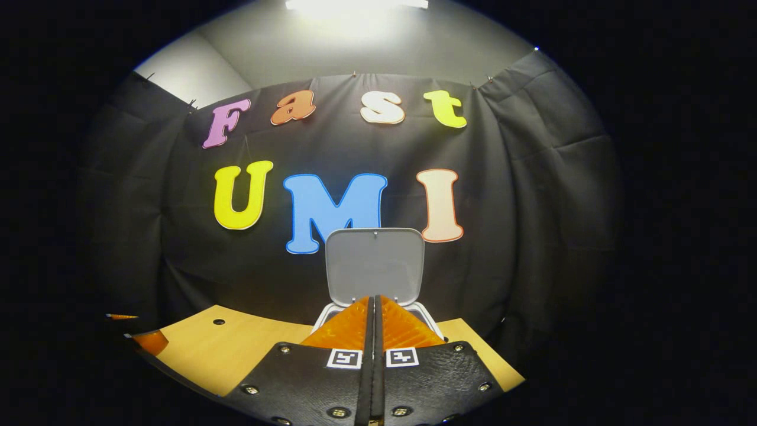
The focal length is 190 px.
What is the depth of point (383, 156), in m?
0.651
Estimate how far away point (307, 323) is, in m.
0.602
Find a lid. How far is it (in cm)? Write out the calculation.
Pixel: (374, 255)
Opposite edges: (326, 267), (422, 266)
Span in pixels = √((422 − 326)² + (267 − 266)²) = 96 px
True span ≈ 19.6 cm
Depth = focal length × true span ÷ span in pixels = 190 × 19.6 ÷ 96 = 38.8 cm
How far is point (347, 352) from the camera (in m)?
0.063
